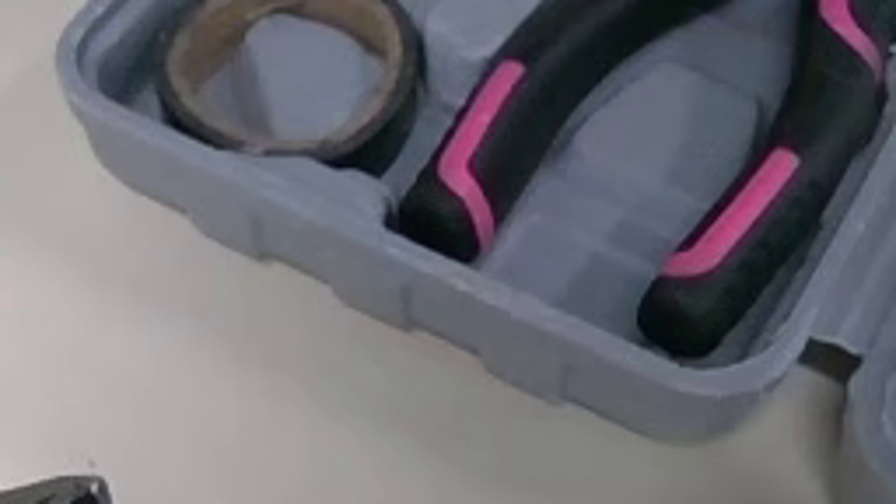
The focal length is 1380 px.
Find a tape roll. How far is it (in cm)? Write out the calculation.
Pixel: (365, 15)
Edges: (161, 45), (421, 79)
Apparent size = sqrt((421 - 161)**2 + (79 - 45)**2) = 262 px
Real size ~ 4.2 cm
Depth = focal length * real size / apparent size = 1380 * 4.2 / 262 = 22.1 cm
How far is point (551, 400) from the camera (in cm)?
20.3
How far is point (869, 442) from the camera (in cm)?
17.8
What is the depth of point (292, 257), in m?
0.210
